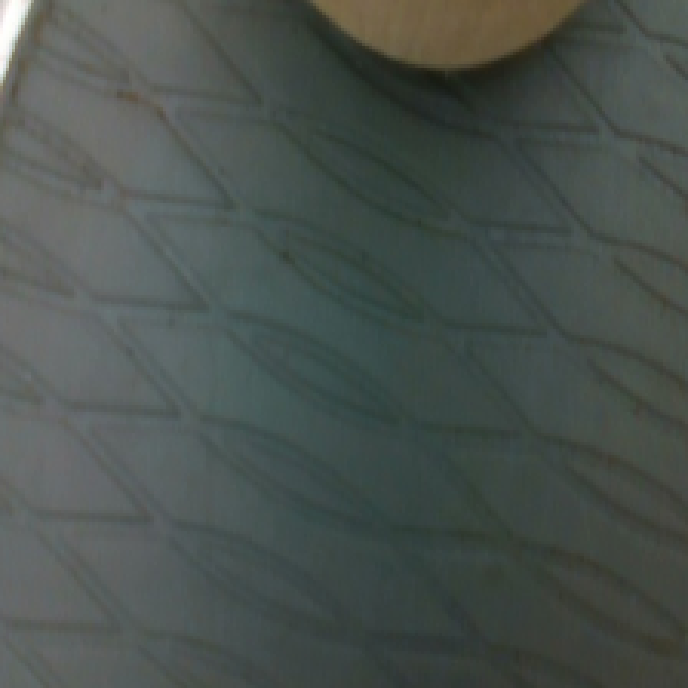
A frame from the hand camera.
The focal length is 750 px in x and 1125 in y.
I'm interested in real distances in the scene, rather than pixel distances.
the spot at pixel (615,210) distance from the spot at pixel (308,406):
4.7 cm
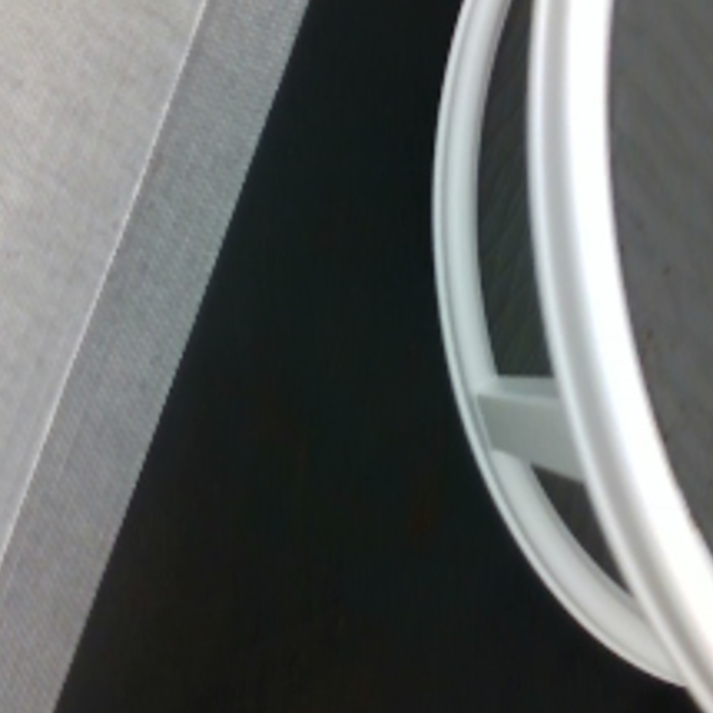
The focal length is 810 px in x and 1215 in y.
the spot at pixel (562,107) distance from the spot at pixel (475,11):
17.0 cm
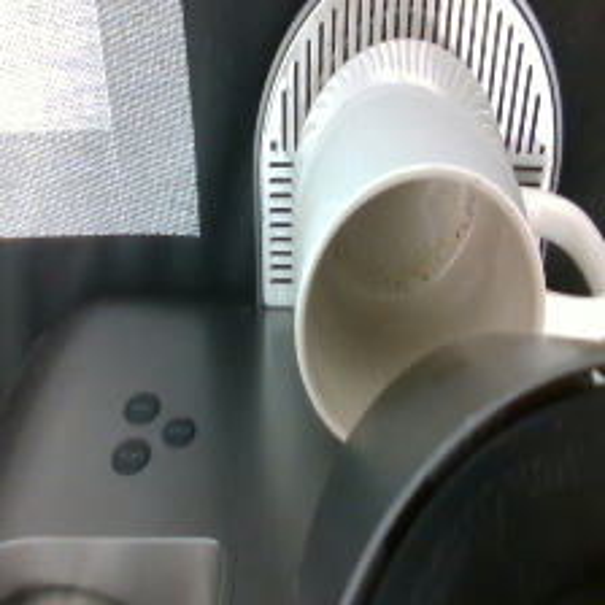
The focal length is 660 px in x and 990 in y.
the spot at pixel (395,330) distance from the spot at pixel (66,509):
15.8 cm
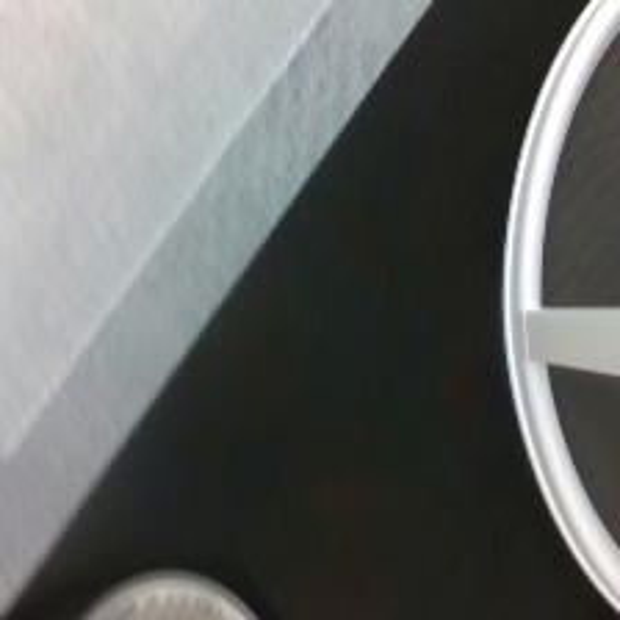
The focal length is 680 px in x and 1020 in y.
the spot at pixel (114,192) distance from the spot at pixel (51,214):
3.7 cm
